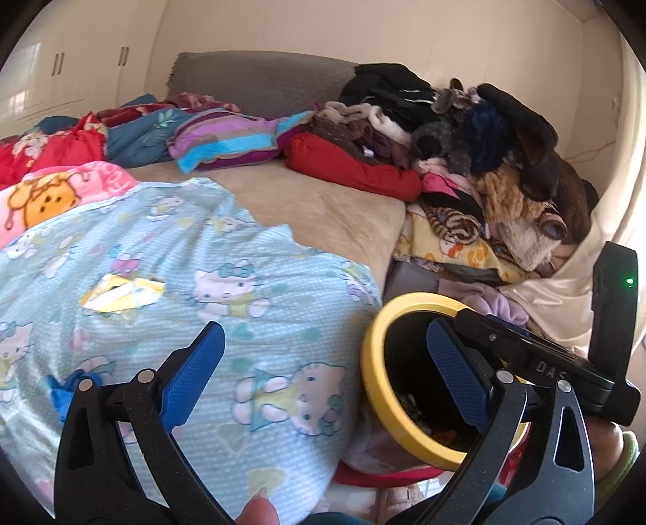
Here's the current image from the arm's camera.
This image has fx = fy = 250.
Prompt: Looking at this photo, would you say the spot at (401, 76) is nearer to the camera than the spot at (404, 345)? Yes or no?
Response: no

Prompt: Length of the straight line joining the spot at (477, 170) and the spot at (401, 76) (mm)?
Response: 601 mm

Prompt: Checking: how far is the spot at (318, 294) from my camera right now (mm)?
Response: 335 mm

